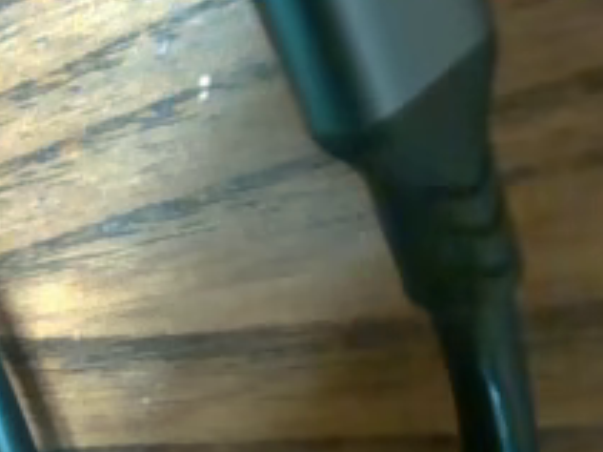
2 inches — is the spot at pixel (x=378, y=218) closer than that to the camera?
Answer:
no
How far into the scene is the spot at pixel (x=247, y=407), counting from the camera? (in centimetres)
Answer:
8 centimetres
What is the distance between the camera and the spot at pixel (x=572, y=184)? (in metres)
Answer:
0.07 metres
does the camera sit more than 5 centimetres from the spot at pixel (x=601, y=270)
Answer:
yes
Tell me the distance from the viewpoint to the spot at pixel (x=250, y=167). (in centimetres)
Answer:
8 centimetres
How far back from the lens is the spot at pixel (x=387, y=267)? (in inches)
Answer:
3 inches
